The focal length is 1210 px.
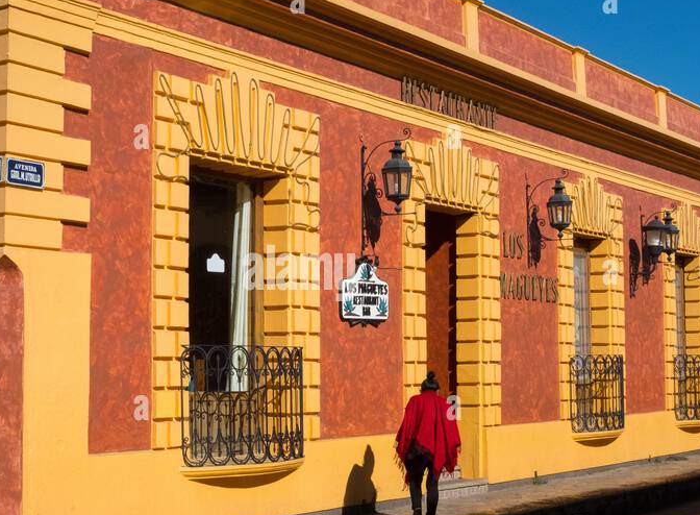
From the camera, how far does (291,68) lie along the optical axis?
12340 mm

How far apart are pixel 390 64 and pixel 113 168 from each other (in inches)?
187

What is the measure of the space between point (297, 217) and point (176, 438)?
110 inches

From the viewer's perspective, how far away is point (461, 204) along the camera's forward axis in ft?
49.1

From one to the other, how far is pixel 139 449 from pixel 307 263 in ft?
9.71

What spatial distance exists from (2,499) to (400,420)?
18.4 ft

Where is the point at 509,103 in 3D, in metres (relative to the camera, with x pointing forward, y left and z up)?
(16.21, -2.11, 2.02)

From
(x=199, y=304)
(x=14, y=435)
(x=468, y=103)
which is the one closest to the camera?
(x=14, y=435)

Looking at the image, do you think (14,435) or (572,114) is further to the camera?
(572,114)

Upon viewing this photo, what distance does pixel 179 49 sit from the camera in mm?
10928

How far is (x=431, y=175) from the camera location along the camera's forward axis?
1441 cm

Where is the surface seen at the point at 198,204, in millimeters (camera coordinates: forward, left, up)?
(11602, 1458, 505)

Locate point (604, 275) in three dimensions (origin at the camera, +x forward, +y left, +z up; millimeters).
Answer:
(18362, -3826, -281)

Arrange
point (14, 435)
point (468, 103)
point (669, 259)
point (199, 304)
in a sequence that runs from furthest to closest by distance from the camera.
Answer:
1. point (669, 259)
2. point (468, 103)
3. point (199, 304)
4. point (14, 435)

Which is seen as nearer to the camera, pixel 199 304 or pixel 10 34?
pixel 10 34

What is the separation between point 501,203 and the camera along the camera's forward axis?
52.0 feet

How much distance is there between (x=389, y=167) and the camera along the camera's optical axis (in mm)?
13092

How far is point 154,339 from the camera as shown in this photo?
34.0 ft

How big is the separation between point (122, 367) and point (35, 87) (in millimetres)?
2402

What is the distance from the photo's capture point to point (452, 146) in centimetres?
1493

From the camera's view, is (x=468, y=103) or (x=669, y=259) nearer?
(x=468, y=103)

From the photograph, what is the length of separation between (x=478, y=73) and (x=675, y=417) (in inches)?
315

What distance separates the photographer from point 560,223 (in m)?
16.5
